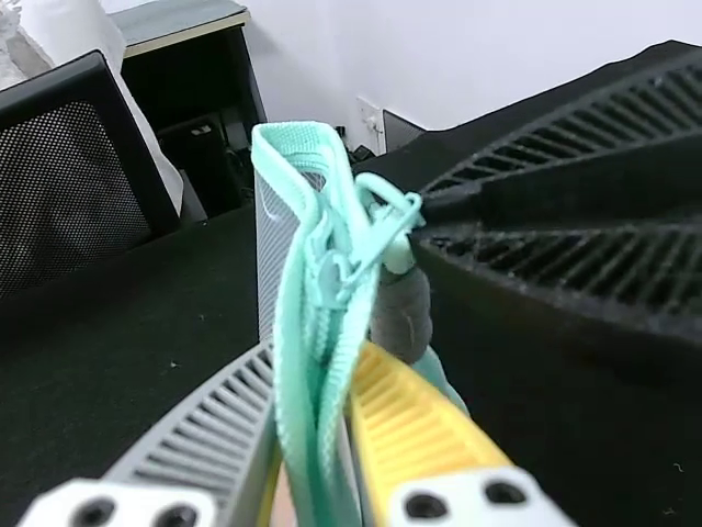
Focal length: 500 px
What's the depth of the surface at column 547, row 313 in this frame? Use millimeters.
Approximately 86 millimeters

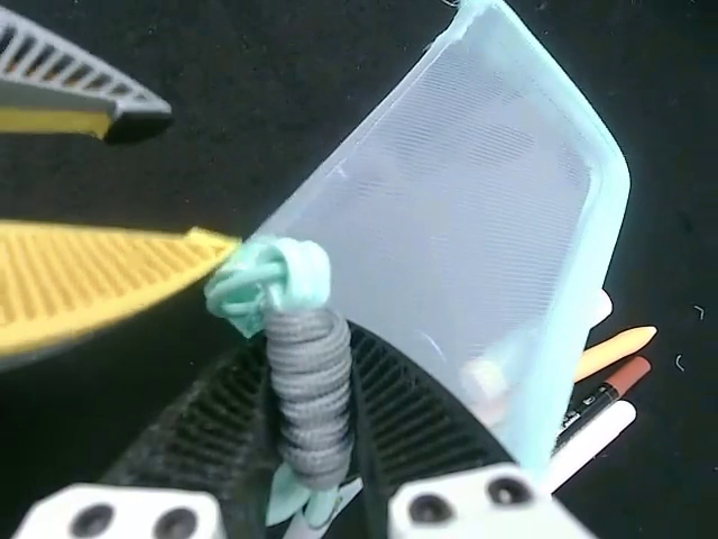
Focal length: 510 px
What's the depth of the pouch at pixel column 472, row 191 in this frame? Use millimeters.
Approximately 248 millimeters

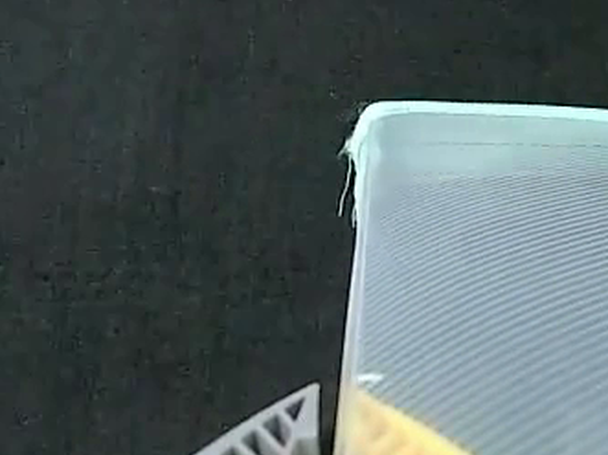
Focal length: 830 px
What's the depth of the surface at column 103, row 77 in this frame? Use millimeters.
Approximately 240 millimeters

